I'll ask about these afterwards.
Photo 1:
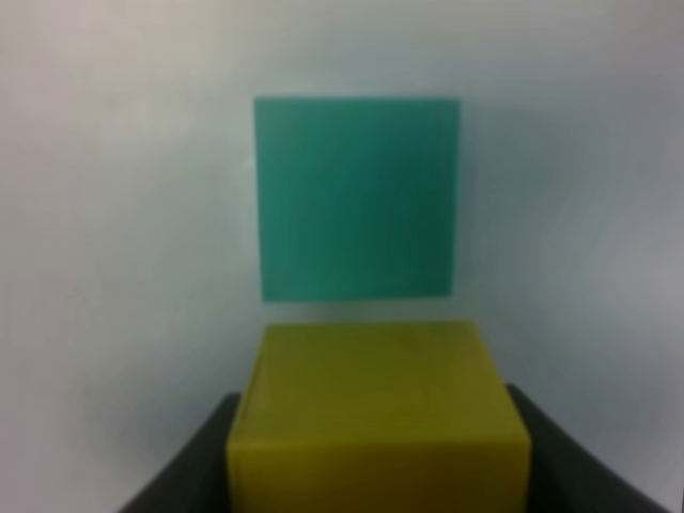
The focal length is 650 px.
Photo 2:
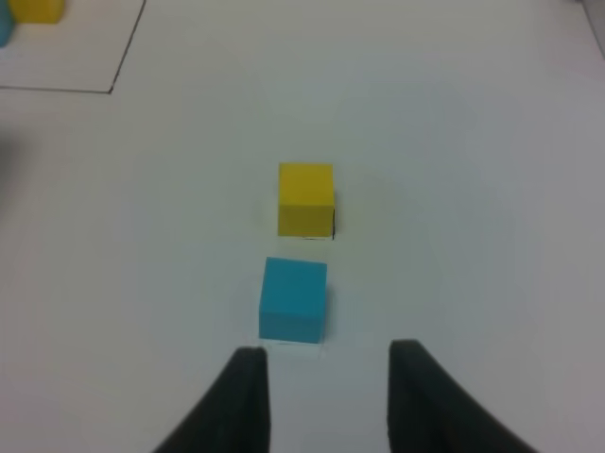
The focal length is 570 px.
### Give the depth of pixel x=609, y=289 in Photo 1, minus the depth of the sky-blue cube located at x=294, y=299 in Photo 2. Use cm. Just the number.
-18.5

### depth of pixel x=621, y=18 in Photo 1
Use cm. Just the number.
16.1

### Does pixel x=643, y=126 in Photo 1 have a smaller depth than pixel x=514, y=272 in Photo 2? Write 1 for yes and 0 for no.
1

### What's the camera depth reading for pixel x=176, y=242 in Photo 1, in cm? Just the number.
16.0

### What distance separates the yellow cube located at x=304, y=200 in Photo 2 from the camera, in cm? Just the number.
41.3

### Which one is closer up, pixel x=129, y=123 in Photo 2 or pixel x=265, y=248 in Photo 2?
pixel x=265, y=248 in Photo 2

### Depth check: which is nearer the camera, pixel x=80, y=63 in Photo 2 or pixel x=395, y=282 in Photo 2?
pixel x=395, y=282 in Photo 2

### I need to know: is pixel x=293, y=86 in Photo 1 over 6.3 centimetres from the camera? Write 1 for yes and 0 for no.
1

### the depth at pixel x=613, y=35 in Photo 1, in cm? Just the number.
16.2

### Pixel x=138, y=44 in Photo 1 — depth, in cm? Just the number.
14.7

